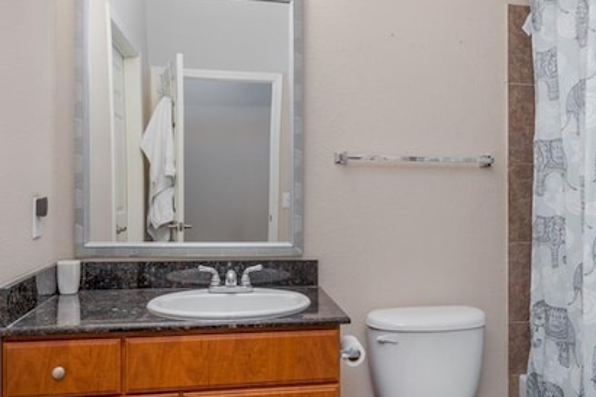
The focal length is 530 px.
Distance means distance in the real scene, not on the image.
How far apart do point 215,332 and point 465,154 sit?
1242 mm

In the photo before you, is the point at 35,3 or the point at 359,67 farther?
the point at 359,67

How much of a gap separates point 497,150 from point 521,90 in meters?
0.27

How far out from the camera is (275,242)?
2.03 m

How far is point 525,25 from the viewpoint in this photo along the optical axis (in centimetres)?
206

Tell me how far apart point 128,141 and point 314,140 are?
27.0 inches

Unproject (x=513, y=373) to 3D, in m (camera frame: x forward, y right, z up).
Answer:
(2.14, 0.91, -0.73)

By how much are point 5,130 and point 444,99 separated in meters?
1.53

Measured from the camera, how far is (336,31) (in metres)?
2.07

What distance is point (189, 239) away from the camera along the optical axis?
2018 millimetres

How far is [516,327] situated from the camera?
2.14m

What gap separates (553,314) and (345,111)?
110cm

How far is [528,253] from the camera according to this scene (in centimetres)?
213

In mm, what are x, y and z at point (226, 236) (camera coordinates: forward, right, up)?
(2023, -265, -142)

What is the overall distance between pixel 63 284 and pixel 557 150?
1.82 m

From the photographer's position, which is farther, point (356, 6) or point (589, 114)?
point (356, 6)

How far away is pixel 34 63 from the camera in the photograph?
69.0 inches

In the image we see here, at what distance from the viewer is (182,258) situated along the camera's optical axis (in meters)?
2.01

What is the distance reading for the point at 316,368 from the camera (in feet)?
5.04

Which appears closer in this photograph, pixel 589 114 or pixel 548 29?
pixel 589 114

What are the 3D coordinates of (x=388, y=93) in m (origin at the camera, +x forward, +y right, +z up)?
(2.09, 0.37, 0.42)
